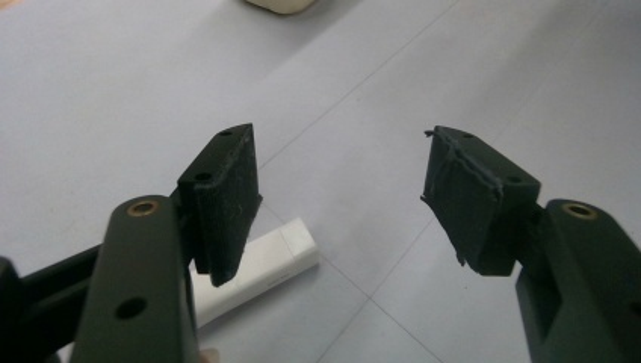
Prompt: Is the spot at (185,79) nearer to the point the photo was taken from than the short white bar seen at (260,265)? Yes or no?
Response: No.

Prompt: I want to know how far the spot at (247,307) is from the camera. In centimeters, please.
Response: Approximately 15.3 cm.

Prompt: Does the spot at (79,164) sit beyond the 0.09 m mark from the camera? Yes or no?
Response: Yes.

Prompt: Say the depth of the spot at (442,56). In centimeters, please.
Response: Approximately 23.8 cm.

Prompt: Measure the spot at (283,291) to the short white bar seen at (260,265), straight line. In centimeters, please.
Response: Approximately 2.2 cm.

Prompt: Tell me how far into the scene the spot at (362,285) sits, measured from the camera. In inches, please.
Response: Approximately 6.2 in.

